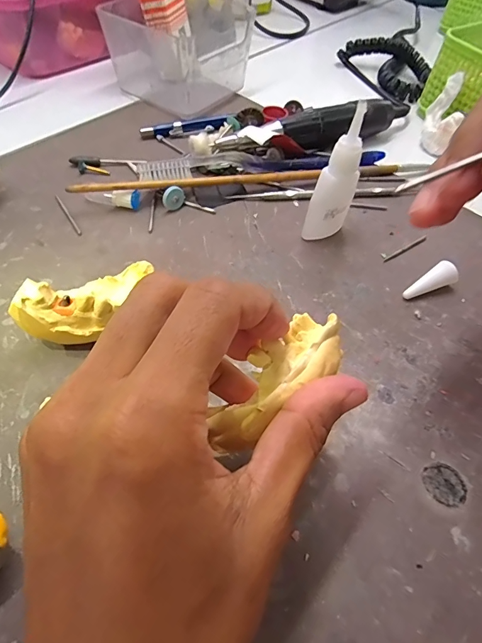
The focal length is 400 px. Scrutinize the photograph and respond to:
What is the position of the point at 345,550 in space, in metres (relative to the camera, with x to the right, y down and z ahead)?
(0.041, 0.091, 0.157)

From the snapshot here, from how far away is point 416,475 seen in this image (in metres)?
0.175

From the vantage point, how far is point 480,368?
0.210 meters

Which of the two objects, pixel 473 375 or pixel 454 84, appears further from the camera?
pixel 454 84

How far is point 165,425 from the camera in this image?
0.090m

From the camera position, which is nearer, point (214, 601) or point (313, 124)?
point (214, 601)

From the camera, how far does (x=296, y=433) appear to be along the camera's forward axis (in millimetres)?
125

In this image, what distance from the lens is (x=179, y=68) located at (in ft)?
1.169

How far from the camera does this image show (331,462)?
176 millimetres

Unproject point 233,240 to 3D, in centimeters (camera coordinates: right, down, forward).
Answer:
(-0.5, -5.2, 25.4)

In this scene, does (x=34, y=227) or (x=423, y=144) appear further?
(x=423, y=144)

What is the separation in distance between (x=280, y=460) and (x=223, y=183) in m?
0.203

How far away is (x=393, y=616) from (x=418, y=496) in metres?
0.046

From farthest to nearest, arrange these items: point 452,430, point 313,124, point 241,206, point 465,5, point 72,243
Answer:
point 465,5 → point 313,124 → point 241,206 → point 72,243 → point 452,430

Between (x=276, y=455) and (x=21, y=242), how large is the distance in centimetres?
20.6

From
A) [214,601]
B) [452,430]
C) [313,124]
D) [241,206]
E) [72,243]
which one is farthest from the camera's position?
[313,124]

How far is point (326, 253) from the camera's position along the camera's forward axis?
25.3 cm

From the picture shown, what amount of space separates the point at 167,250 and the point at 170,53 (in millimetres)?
218

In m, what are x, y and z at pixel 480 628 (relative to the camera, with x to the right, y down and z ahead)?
(0.087, 0.112, 0.144)

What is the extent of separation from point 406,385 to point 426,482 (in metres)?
0.047

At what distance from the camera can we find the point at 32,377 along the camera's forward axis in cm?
18.9

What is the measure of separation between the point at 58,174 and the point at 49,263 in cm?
8.6

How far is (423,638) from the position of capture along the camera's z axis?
142 mm
